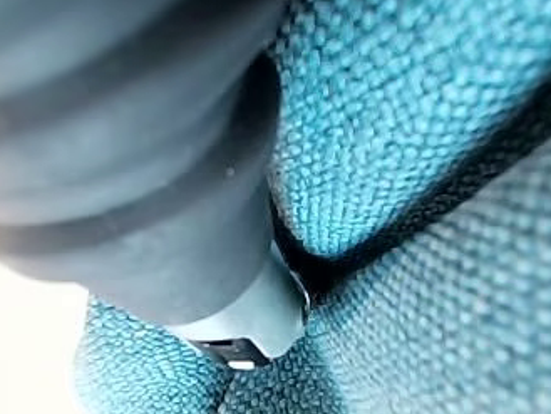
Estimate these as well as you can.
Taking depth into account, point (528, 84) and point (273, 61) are 3.4cm apart.
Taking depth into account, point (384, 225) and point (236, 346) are 3.5cm apart.
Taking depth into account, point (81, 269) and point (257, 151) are 2.9cm apart.
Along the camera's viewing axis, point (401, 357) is 8.2cm out.
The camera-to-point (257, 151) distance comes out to 7.1cm.
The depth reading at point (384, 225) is 8.8cm.
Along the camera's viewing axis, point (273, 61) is 7.3cm out.
